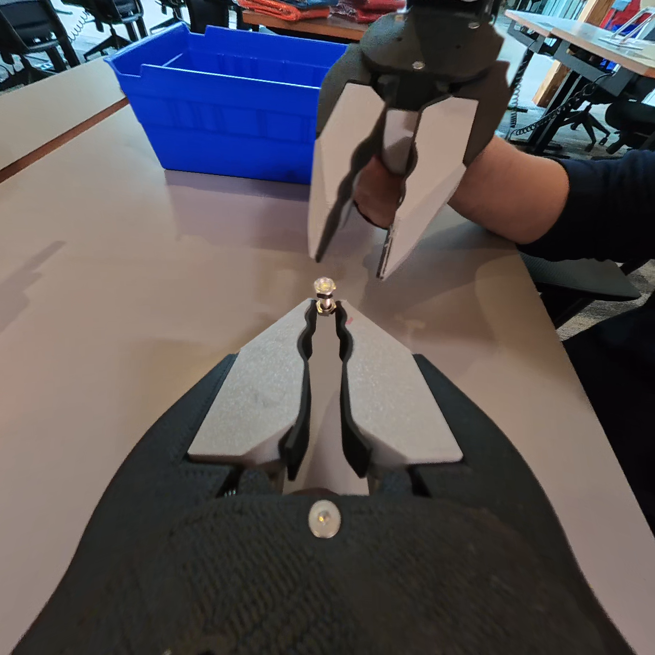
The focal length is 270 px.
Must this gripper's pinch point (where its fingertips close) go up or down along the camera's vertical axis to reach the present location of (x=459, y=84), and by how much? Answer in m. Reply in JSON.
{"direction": "up", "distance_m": 0.112}

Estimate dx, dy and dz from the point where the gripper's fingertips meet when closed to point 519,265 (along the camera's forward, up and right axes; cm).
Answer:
(14.7, 5.3, 20.9)

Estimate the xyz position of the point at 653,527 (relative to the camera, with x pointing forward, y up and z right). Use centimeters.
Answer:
(21.4, -15.6, 25.4)

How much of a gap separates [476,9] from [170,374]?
11.17 inches

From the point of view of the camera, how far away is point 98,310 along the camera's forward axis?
0.218m

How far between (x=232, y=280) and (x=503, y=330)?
24.7cm

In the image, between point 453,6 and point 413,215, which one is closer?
point 413,215

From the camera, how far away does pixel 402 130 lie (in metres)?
0.168

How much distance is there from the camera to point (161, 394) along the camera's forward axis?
184 millimetres

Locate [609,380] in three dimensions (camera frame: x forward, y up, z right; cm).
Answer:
(27.1, -5.2, 27.9)

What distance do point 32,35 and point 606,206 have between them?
3346mm

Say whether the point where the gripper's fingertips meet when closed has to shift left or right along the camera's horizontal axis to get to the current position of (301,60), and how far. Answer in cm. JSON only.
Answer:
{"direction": "left", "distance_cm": 3.7}

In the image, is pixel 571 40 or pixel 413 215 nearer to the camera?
pixel 413 215

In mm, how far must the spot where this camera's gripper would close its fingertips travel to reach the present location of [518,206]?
269

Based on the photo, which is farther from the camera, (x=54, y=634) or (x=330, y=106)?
(x=330, y=106)

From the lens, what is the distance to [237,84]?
26.3 centimetres

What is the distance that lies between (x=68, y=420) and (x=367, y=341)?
194 millimetres

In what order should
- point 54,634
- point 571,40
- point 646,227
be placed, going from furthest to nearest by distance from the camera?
point 571,40 > point 646,227 > point 54,634

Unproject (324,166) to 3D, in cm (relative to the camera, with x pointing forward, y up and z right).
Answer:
(13.4, 7.8, -0.2)

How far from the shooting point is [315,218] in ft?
0.431

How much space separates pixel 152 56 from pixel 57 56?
345.1cm

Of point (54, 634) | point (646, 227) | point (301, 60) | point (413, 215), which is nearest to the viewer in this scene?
point (54, 634)

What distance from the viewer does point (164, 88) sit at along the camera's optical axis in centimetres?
27.0

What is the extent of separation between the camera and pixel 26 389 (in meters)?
0.178

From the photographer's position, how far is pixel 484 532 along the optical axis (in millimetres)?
48

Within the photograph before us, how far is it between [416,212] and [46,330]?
0.266m

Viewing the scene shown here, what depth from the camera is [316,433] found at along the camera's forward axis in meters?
0.178
